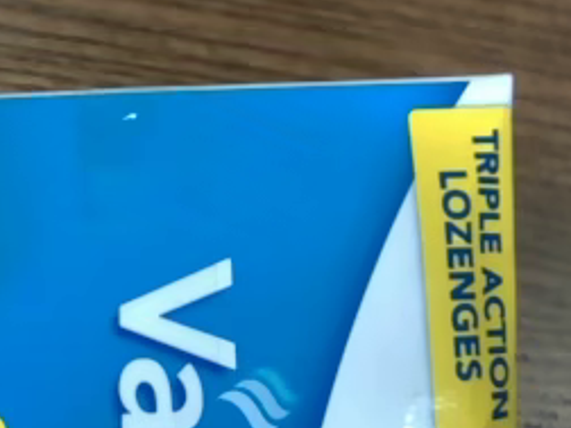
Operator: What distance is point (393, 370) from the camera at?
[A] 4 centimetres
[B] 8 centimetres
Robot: [B]
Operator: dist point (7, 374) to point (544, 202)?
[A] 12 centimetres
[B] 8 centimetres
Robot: [B]
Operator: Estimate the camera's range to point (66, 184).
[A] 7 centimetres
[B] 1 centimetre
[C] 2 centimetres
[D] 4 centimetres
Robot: [A]
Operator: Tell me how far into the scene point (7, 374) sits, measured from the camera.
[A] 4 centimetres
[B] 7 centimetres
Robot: [B]
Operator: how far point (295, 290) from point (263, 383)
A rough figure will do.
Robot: 1 centimetre.
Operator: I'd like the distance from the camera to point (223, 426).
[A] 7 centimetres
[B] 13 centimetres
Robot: [A]
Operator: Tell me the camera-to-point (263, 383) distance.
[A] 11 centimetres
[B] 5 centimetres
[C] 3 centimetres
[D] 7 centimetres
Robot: [D]
